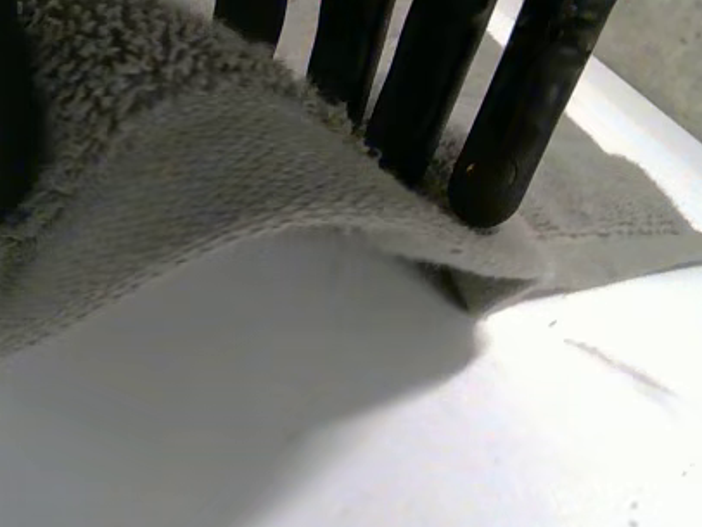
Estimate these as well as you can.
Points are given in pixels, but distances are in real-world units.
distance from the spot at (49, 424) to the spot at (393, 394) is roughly 2.8 inches
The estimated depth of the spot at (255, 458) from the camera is 4.6 inches.
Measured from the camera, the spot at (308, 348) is 5.6 inches away.
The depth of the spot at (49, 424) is 4.1 inches.
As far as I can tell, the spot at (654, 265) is 11.5 inches from the camera.
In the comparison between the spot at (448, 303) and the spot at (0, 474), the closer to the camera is the spot at (0, 474).
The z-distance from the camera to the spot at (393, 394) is 5.8 inches.
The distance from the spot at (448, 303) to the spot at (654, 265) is 5.8 inches.
